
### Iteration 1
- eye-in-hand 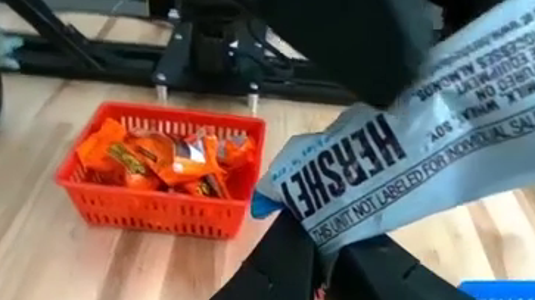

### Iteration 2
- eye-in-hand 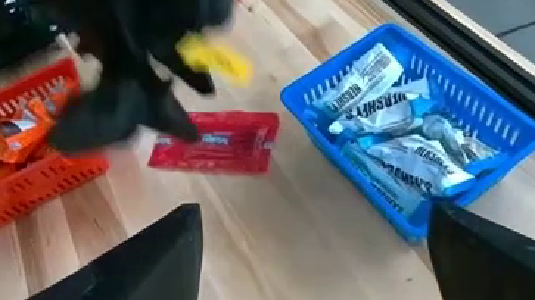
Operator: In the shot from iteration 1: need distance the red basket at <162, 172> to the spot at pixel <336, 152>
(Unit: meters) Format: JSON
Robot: {"estimate_m": 0.303}

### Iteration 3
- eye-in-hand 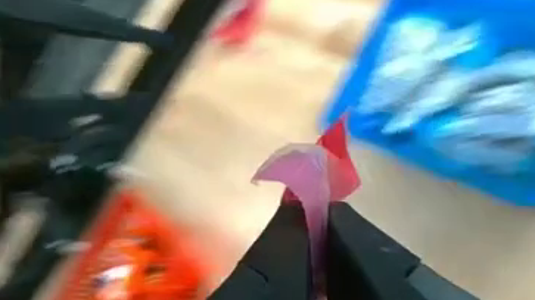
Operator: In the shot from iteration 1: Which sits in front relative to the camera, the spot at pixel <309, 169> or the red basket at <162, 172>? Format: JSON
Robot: {"estimate": "spot at pixel <309, 169>"}
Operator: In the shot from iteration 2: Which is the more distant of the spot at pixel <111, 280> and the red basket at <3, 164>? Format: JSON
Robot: {"estimate": "red basket at <3, 164>"}
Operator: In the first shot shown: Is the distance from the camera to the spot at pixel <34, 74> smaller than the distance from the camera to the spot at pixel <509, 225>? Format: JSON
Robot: {"estimate": false}
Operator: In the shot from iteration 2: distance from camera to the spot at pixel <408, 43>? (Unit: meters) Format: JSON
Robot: {"estimate_m": 0.370}
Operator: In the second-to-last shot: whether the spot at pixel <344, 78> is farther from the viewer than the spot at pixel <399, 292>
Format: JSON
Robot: {"estimate": true}
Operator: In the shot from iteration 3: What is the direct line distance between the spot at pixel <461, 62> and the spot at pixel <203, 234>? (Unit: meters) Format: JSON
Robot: {"estimate_m": 0.271}
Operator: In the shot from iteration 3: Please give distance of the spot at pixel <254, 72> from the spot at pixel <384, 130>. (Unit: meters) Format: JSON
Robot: {"estimate_m": 0.207}
